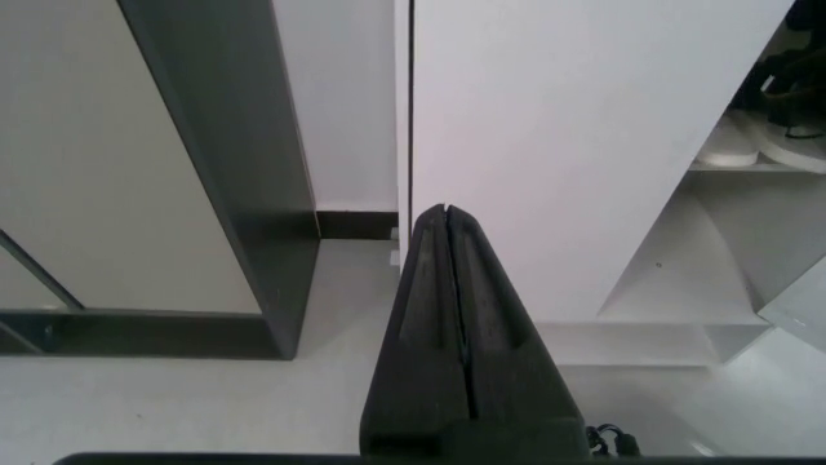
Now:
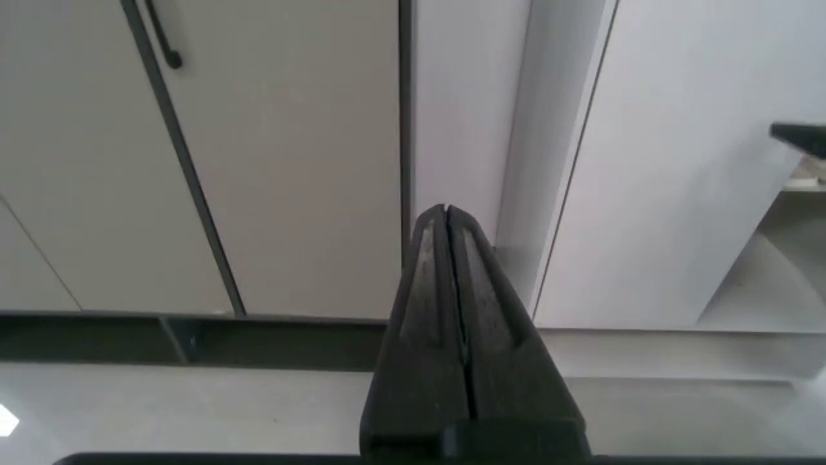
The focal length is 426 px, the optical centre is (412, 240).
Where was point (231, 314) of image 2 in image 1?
[65, 309]
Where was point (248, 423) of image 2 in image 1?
[104, 423]
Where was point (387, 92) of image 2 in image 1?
[118, 28]
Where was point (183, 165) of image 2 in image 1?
out of view
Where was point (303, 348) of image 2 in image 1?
[179, 333]
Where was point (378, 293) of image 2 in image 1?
[229, 286]
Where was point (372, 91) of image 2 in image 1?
[93, 26]
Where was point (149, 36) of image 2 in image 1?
out of view
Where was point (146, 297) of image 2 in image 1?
out of view
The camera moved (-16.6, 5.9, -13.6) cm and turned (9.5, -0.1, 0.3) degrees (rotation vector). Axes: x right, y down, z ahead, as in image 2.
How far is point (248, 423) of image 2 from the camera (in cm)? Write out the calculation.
In image 1: (104, 423)
Lens distortion: small
Without the rotation = (104, 423) rotated by (-9.5, 0.1, -0.3) degrees = (78, 515)
Shift in x = 78 - 248 = -170 px
Pixels from centre = 78 - 412 = -334 px
Depth = (focal length * move right - pixels from centre * move ahead) / shift = (426 * (-16.6) - (-334) * (-13.6)) / (-170) = (-7071.6 - 4542.4) / (-170) = -11614 / (-170) = 68.3 cm
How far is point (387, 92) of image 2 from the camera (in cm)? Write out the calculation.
In image 1: (118, 28)
Lens distortion: small
Without the rotation = (118, 28) rotated by (-9.5, 0.1, -0.3) degrees = (137, 112)
Shift in x = 137 - 387 = -250 px
Pixels from centre = 137 - 412 = -275 px
Depth = (focal length * move right - pixels from centre * move ahead) / shift = (426 * (-16.6) - (-275) * (-13.6)) / (-250) = (-7071.6 - 3740) / (-250) = -10811.6 / (-250) = 43.2 cm
